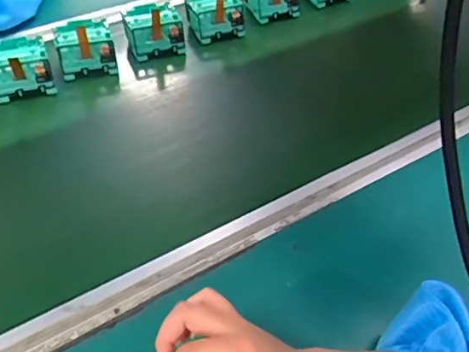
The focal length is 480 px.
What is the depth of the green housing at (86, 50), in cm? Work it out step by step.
Endpoints: (57, 53), (114, 45)
Actual size ≈ 7.7 cm
Size in pixels = √((114 - 57)² + (53 - 45)²) = 58 px
Depth = focal length · actual size / size in pixels = 480 · 7.7 / 58 = 63.7 cm
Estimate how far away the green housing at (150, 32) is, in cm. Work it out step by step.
Endpoints: (126, 35), (183, 24)
Actual size ≈ 8.3 cm
Size in pixels = √((183 - 126)² + (35 - 24)²) = 58 px
Depth = focal length · actual size / size in pixels = 480 · 8.3 / 58 = 68.7 cm
